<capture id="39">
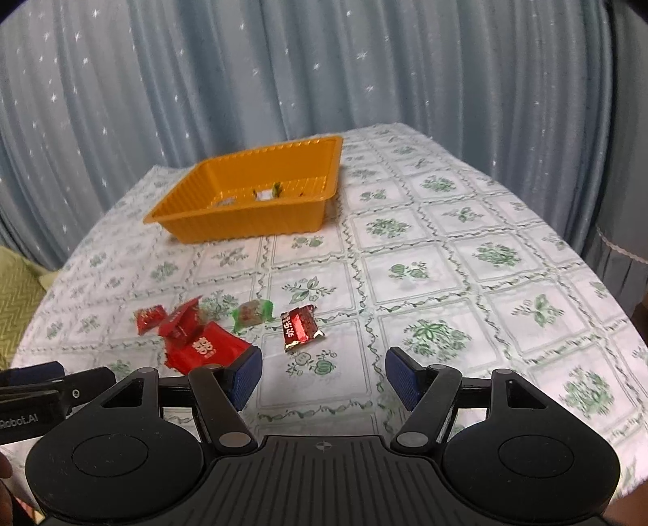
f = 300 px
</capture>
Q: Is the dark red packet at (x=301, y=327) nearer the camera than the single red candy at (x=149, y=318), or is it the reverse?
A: It looks like the dark red packet is nearer.
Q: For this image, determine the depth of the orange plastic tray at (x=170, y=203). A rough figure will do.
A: About 16 inches from the camera.
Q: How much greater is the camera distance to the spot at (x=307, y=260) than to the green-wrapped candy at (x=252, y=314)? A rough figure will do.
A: Roughly 2 inches.
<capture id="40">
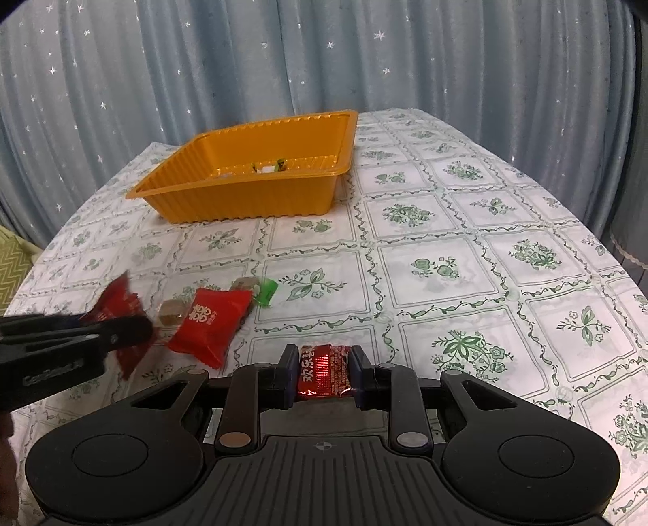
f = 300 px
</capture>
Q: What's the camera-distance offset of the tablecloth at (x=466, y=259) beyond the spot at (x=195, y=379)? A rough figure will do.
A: 6 inches farther.
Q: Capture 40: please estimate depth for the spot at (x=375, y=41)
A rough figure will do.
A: The camera is 23 inches from the spot at (x=375, y=41).
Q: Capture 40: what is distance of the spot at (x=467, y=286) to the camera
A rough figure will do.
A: Its depth is about 8 inches.
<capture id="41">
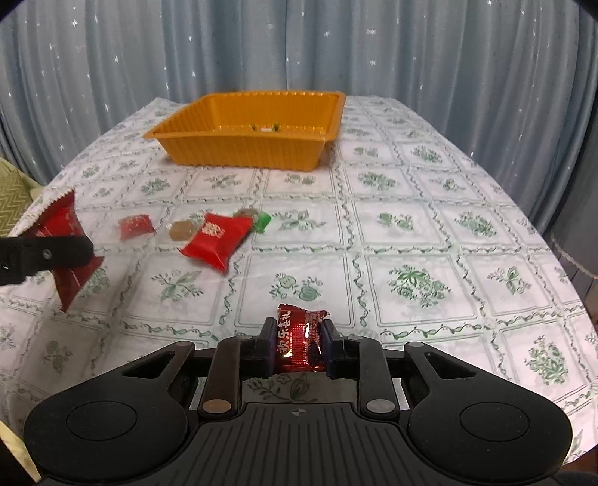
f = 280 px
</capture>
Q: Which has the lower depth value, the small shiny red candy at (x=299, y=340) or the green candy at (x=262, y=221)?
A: The nearer one is the small shiny red candy.
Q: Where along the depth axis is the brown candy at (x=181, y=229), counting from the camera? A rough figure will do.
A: Close to 10 inches.
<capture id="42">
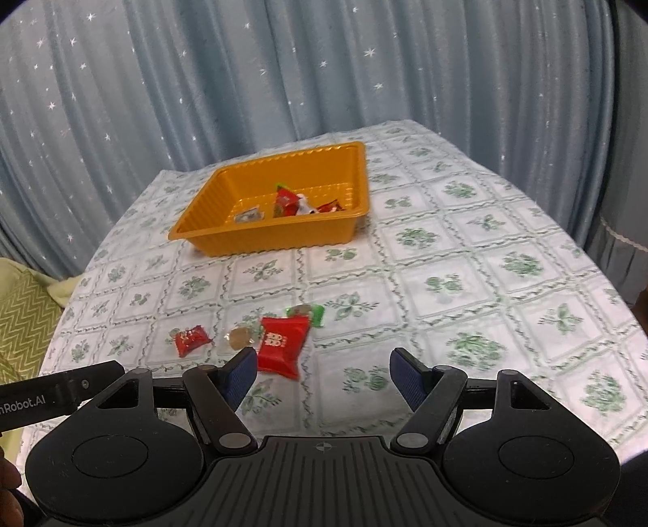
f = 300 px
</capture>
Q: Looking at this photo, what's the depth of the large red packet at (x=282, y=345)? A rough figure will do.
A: Roughly 10 inches.
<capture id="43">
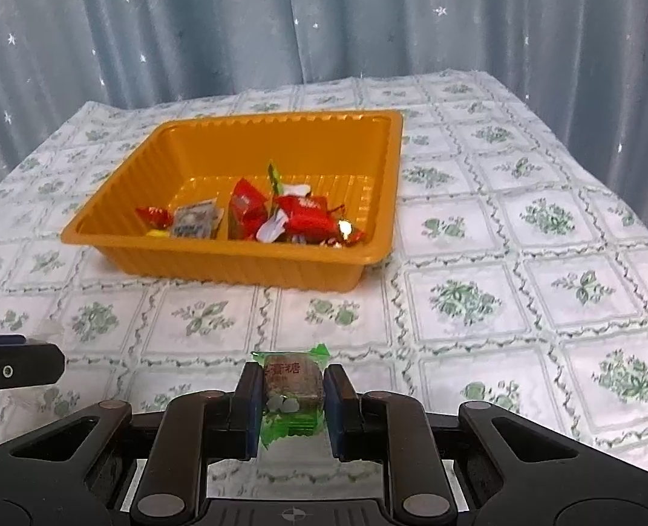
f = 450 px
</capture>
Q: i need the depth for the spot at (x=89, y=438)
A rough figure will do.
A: That's 3 inches.
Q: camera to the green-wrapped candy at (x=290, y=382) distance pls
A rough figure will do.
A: The camera is 5 inches from the green-wrapped candy at (x=290, y=382).
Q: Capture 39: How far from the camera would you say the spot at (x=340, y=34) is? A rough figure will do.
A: Maybe 25 inches.
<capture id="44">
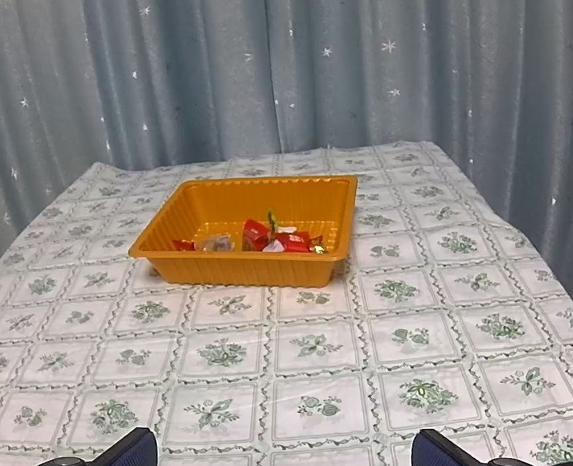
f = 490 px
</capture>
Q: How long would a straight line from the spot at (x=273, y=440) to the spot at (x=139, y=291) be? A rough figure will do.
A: About 13 inches apart.
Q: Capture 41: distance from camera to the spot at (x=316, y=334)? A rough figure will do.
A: Maybe 5 inches.
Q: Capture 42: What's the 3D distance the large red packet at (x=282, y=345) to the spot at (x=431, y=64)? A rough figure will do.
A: That's roughly 36 inches.
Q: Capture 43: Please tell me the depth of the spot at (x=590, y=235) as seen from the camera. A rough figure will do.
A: I'd estimate 14 inches.
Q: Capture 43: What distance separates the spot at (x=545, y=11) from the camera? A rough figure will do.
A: Approximately 28 inches.
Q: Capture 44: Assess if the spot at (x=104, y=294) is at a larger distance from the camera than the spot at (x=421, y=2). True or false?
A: false
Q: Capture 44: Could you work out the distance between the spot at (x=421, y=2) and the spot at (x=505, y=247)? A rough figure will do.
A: It's about 22 inches.
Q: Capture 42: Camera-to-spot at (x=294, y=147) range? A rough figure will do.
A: Roughly 29 inches.
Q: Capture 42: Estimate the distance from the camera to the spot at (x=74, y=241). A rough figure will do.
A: The camera is 36 inches from the spot at (x=74, y=241).
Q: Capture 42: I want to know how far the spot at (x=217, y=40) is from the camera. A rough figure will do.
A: 25 inches, roughly.
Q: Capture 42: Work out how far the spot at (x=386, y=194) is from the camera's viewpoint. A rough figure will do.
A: 18 inches or so.
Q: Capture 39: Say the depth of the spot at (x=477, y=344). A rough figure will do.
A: 8 inches.
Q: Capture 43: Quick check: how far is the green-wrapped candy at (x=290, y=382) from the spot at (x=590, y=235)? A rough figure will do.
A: About 14 inches, straight-line.
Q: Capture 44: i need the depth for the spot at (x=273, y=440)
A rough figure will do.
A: 16 inches or so.
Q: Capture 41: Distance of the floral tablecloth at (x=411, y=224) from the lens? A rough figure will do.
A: Close to 11 inches.
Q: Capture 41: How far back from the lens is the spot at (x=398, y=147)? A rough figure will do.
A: About 16 inches from the camera.
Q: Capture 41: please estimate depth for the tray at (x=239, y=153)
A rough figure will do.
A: Depth: 14 inches.
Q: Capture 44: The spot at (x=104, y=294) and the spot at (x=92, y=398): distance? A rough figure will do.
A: approx 8 inches
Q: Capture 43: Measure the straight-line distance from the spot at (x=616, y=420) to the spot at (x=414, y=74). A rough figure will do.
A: About 28 inches, straight-line.
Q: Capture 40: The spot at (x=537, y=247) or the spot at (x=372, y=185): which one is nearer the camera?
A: The spot at (x=537, y=247) is closest.
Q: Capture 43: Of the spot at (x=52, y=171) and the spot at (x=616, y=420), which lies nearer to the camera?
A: Pretty sure it's the spot at (x=616, y=420).
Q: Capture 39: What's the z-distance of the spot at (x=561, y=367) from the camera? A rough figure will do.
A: 7 inches or so.
